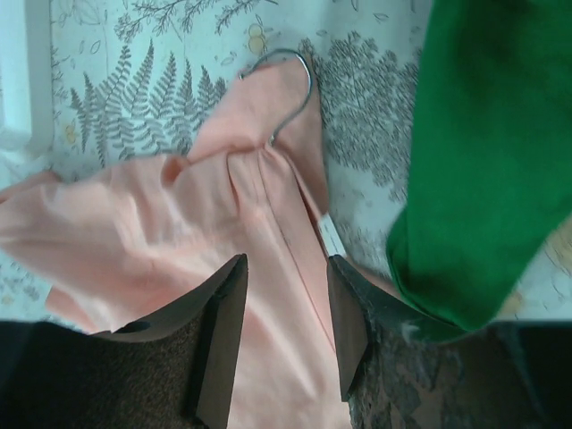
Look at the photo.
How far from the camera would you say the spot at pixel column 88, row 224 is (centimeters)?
26.5 centimetres
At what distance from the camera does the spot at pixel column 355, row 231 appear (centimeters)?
22.1 centimetres
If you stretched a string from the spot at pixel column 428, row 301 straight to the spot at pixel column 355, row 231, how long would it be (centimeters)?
5.9 centimetres
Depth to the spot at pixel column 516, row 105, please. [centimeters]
15.6 centimetres
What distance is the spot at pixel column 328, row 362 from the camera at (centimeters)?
20.8 centimetres
